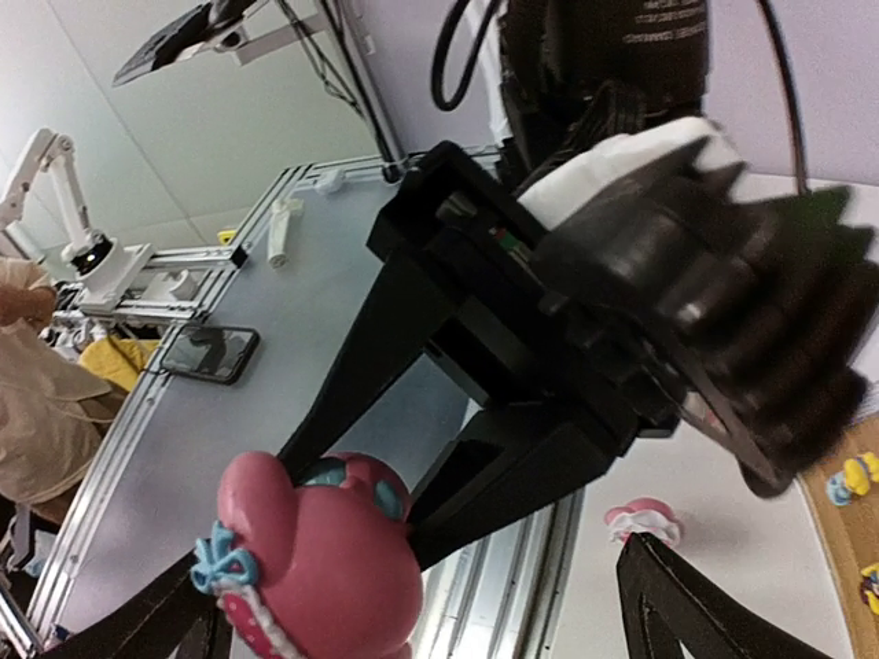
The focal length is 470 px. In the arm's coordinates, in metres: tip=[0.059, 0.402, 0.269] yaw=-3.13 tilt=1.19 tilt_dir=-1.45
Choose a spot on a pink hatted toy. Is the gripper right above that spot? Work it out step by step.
Pink hatted toy: at (309, 569)
Spot straight below the gripper: (427, 571)
Offset right in the image ≈ -0.013 m
Offset up in the image ≈ -0.005 m
Image right, in the arm's axes = (cos(yaw), sin(yaw)) = (cos(-3.13), sin(-3.13)) = (-1.000, -0.012)
Image up, in the arm's axes = (-sin(yaw), cos(yaw)) = (0.012, -1.000)
Move = offset right × image right + offset up × image up = -0.013 × (-1.000, -0.012) + (-0.005) × (0.012, -1.000) = (0.013, 0.005) m
New position = tip + move = (0.059, 0.402) + (0.013, 0.005) = (0.072, 0.407) m
Length of the move = √(0.013² + 0.005²) = 0.014 m
Lined up (within 0.02 m)? 0.014 < 0.02, so yes
